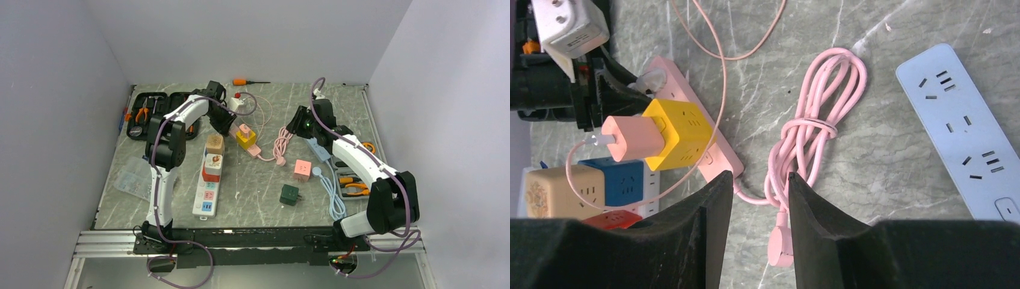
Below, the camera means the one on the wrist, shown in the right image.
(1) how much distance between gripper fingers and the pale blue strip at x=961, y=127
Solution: Approx. 168 millimeters
